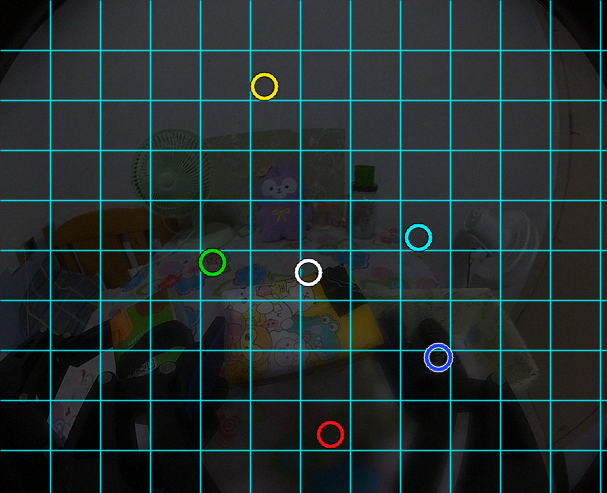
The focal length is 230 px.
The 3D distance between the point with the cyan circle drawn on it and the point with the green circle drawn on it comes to 67 cm.
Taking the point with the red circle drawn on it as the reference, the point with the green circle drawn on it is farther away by 33 cm.
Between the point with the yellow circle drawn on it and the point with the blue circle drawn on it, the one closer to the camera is the point with the blue circle drawn on it.
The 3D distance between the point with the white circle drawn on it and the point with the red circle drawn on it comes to 32 cm.
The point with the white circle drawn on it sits 48 cm from the camera.
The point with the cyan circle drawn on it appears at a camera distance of 75 cm.
